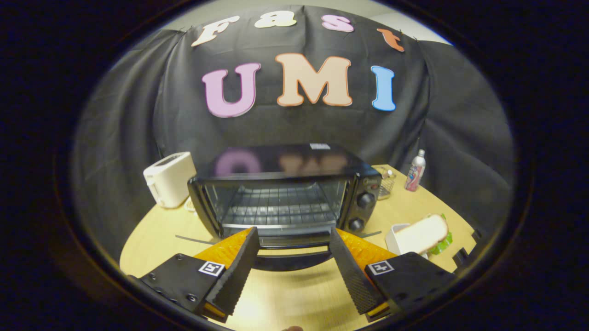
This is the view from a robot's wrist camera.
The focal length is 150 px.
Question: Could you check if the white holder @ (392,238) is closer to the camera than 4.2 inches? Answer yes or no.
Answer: No

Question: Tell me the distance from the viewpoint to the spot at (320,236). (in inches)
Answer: The depth of the spot at (320,236) is 11.3 inches.

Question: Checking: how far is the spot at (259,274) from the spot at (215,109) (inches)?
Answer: The 3D distance between the spot at (259,274) and the spot at (215,109) comes to 28.7 inches.

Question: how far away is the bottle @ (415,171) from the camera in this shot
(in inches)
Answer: The depth of the bottle @ (415,171) is 18.5 inches.

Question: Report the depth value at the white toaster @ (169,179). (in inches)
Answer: From the viewpoint of this photo, the white toaster @ (169,179) is 13.6 inches away.

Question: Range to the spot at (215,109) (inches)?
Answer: The z-distance from the camera to the spot at (215,109) is 22.5 inches.

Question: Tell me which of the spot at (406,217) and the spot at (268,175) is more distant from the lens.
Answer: Between the spot at (406,217) and the spot at (268,175), the object deeper in the scene is the spot at (406,217).

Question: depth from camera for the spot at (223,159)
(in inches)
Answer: Measured from the camera, the spot at (223,159) is 11.5 inches away.

